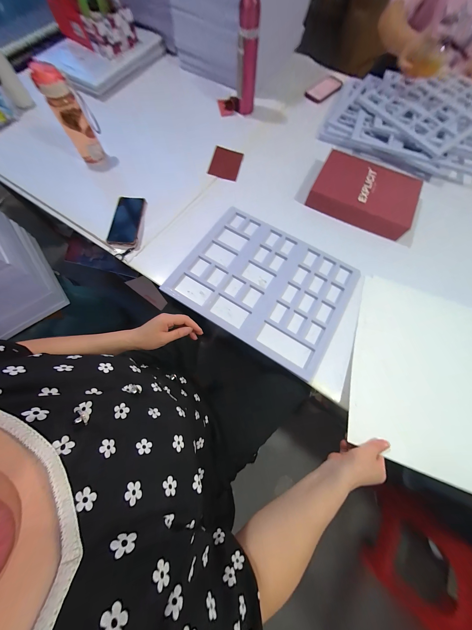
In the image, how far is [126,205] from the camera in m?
0.609

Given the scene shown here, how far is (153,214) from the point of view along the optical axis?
584 mm

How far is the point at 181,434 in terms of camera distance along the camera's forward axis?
240 millimetres

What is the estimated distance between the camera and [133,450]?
20.4 cm

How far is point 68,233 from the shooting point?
126.2cm

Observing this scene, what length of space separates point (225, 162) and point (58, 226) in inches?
47.33

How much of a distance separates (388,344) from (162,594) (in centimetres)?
72.7

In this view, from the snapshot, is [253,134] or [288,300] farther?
[253,134]

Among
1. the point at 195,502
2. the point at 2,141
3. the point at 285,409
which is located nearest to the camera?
the point at 195,502

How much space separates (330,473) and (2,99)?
1.449 metres

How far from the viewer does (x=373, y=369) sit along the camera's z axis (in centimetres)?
63.9

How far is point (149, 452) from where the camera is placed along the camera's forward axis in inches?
8.23

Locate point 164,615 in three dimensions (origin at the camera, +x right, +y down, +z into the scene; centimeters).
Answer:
(-5.0, 20.9, 13.9)

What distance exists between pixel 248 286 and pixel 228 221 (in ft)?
0.760

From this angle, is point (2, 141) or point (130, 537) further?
point (2, 141)

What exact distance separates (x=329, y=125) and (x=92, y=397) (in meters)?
1.076

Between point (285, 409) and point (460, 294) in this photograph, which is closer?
point (285, 409)

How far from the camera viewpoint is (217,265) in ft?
1.784

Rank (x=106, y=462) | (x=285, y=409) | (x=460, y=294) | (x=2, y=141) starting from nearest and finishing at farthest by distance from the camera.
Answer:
(x=106, y=462)
(x=285, y=409)
(x=460, y=294)
(x=2, y=141)

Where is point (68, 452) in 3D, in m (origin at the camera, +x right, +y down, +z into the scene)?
(-0.139, 0.114, 0.166)

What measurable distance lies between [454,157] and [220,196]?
83.5 centimetres

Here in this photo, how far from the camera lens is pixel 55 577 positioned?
11.9 cm

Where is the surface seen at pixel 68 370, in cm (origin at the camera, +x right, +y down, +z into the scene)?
(-19.0, 6.3, 22.7)
